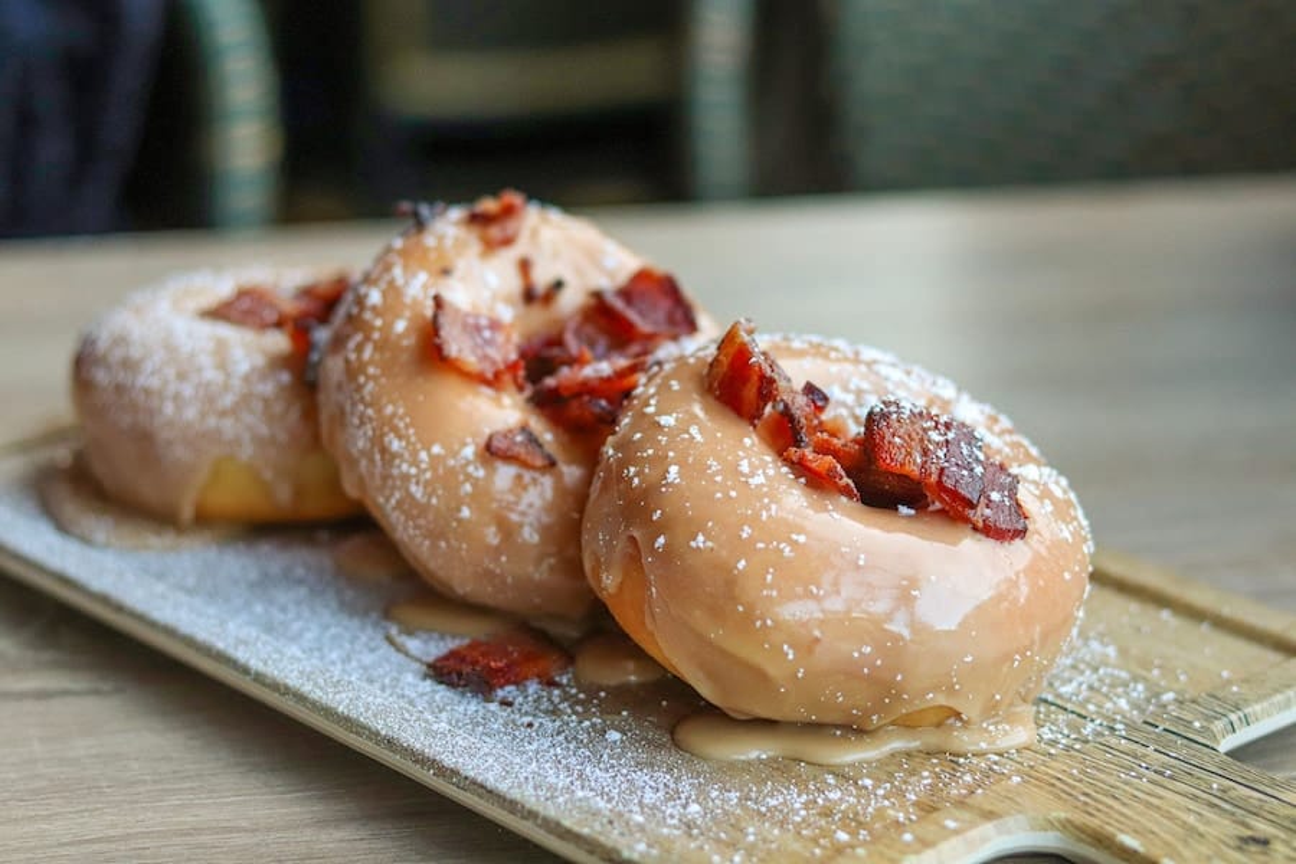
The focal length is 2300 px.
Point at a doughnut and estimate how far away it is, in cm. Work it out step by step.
Position in the image: (833, 536)
Edge pixels: (595, 471), (1079, 605)
Apparent size = √((1079 − 595)² + (605 − 471)²) = 502 px
True size ≈ 8.8 cm
Depth = focal length × true size ÷ apparent size = 2300 × 8.8 ÷ 502 = 40.3 cm
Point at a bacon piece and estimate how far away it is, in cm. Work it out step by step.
Position in the image: (945, 467)
Edge pixels: (869, 412), (1026, 526)
Apparent size = √((1026 − 869)² + (526 − 412)²) = 194 px
True size ≈ 3.4 cm
Depth = focal length × true size ÷ apparent size = 2300 × 3.4 ÷ 194 = 40.3 cm
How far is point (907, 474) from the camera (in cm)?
40.3
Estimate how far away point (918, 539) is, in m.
0.397
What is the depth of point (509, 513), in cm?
44.6
